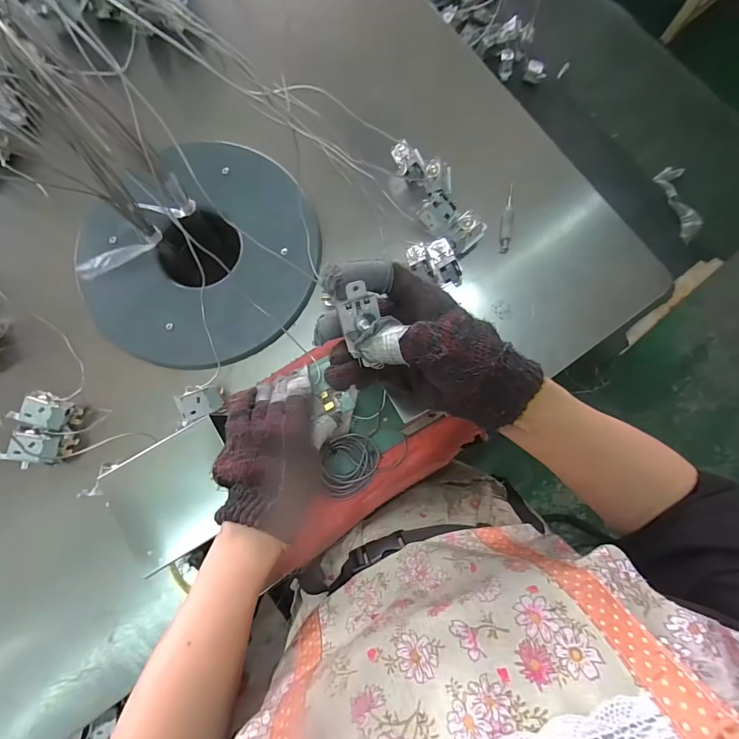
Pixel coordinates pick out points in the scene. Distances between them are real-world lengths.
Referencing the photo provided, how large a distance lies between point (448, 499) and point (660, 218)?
31.27 inches

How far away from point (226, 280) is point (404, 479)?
1.111 feet

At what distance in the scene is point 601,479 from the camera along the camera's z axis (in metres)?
0.33

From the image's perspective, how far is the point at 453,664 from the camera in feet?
0.70

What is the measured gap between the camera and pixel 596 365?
1.26m

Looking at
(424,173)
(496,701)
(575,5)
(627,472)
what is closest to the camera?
(496,701)

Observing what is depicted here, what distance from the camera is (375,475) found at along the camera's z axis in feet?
1.51

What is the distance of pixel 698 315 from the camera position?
4.388 feet

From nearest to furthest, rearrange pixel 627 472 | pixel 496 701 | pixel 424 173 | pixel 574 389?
pixel 496 701 < pixel 627 472 < pixel 424 173 < pixel 574 389

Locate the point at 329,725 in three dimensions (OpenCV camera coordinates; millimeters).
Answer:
(-21, 187, 201)

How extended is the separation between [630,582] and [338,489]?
0.29 m

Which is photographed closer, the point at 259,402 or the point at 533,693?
the point at 533,693

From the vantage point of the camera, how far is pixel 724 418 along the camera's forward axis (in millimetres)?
1277

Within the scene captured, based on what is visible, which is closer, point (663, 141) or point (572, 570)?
point (572, 570)

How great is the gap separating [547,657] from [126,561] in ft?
2.38

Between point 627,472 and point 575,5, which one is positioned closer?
point 627,472

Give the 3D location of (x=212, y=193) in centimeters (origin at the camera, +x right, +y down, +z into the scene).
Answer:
(-21.6, -24.1, 52.6)

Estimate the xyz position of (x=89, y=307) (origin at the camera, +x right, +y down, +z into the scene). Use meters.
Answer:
(-0.358, -0.079, 0.492)

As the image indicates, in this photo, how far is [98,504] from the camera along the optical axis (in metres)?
0.66

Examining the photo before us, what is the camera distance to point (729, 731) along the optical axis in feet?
0.52

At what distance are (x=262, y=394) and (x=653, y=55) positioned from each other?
39.81 inches

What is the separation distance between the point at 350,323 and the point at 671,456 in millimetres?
290

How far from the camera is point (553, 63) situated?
0.85m
